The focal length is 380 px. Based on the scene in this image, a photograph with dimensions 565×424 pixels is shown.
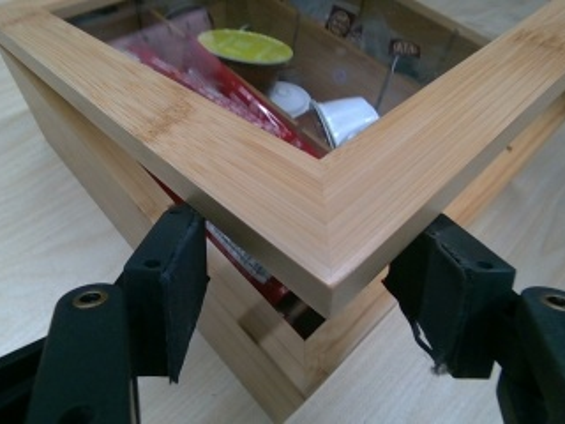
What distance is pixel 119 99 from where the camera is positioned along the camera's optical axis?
4.38 inches

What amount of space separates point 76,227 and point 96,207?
1.6 centimetres

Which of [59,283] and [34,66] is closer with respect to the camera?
[34,66]

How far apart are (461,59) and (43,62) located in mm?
230

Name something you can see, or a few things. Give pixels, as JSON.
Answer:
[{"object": "glass-windowed bamboo lid", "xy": [265, 177]}]

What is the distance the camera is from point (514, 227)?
0.251 meters

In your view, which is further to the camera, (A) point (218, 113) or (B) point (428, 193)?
(A) point (218, 113)

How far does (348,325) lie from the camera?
125 millimetres

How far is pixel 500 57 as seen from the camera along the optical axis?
0.122 meters

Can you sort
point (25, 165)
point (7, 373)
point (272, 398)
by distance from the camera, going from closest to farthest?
1. point (7, 373)
2. point (272, 398)
3. point (25, 165)

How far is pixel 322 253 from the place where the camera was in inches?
2.77

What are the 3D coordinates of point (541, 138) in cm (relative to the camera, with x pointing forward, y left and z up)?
(18.9, -12.5, 3.5)

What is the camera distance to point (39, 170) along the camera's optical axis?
0.236 metres

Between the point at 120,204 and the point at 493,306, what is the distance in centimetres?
14.5

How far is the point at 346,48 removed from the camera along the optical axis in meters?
0.219

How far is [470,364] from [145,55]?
209 millimetres

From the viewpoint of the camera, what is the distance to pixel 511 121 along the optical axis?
96 mm

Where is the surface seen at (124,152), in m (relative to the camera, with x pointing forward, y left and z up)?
(0.155, 0.065, 0.024)
